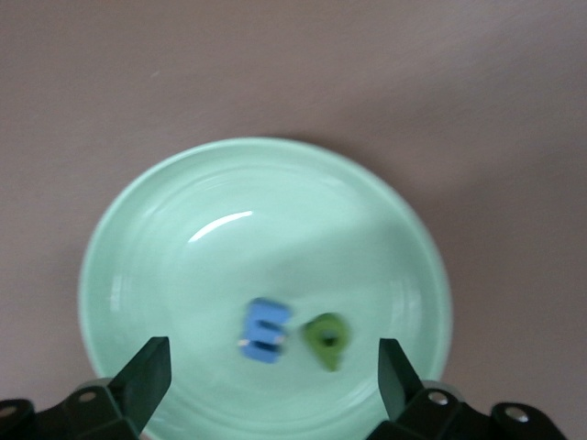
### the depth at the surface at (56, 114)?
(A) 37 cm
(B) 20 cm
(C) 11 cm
B

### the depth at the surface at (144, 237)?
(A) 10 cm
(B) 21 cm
B

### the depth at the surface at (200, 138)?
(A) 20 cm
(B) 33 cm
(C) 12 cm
A

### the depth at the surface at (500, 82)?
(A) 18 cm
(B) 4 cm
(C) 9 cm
A

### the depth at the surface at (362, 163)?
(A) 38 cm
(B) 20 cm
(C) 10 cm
B

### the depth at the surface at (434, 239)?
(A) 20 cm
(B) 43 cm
A

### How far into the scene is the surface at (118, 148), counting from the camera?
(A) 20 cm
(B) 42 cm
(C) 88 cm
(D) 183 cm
A

